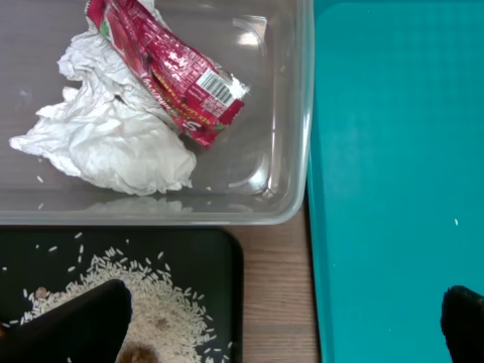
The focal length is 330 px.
Q1. What is the forward (approach-axis) distance from the jaw tips to the red snack wrapper at (x=200, y=94)? Roughly is fine.
A1. About 20 centimetres.

Q2. Need the left-right offset of the red snack wrapper at (x=200, y=94) wrt the fingertips. Roughly is fine.
A2. 7 centimetres left, approximately.

Q3. Using the camera on my hand, how far up or down is the red snack wrapper at (x=200, y=94) from where I point? Roughly is fine.
A3. 2 centimetres up.

